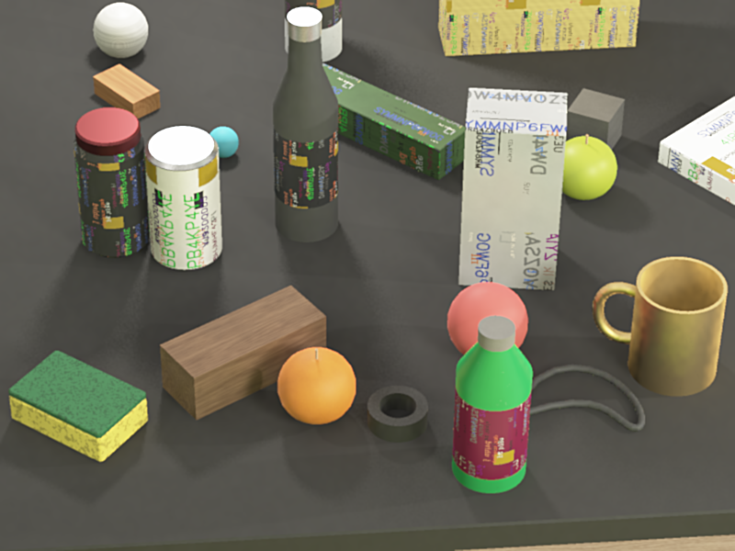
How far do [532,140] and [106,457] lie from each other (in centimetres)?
46.0

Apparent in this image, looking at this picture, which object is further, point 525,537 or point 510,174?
point 510,174

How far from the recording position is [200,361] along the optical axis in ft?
6.37

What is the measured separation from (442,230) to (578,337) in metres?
0.19

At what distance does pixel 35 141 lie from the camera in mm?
2272

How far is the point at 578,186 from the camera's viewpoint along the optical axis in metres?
2.17

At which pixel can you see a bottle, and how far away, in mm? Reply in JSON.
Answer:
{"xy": [305, 137], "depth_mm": 2073}

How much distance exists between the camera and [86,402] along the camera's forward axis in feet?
6.31

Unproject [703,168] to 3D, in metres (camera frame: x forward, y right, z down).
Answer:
(2.211, 0.325, -0.104)

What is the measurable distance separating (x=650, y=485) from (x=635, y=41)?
666 mm

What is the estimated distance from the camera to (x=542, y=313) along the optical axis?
207.0 centimetres

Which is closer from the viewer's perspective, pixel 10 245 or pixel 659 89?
pixel 10 245

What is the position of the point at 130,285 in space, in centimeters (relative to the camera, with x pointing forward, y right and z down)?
(209.7, -21.7, 0.9)

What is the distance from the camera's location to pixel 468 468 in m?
1.88

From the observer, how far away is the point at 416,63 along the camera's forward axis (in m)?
2.39

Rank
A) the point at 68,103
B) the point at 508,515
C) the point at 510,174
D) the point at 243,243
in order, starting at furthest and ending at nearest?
the point at 68,103
the point at 243,243
the point at 510,174
the point at 508,515

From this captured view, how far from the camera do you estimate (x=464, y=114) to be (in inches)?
91.17

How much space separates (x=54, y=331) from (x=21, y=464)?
17.3 centimetres
